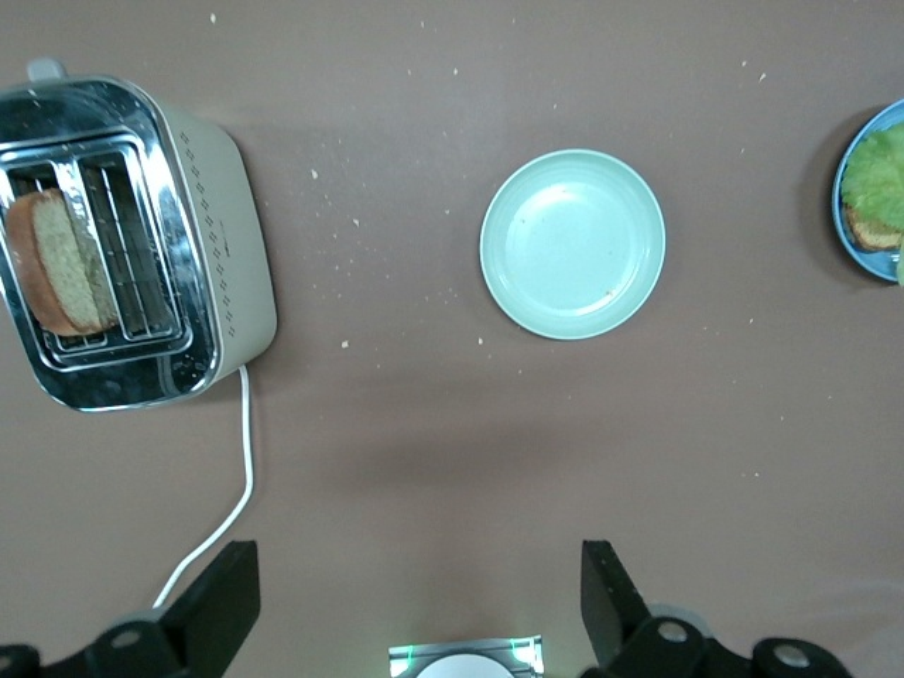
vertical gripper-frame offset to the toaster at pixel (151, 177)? Move 164 millimeters up.
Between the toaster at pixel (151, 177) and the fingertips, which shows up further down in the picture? In the picture, the fingertips appear further down.
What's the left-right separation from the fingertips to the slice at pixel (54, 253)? 268 millimeters to the left or so.
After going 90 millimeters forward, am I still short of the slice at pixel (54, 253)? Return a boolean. true
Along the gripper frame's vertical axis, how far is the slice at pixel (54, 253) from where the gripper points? Roughly 107 millimeters up.
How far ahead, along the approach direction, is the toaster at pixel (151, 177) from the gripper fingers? Roughly 249 millimeters ahead of the tips.
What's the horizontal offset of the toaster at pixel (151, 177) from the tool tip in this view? That's 214 millimeters to the left.
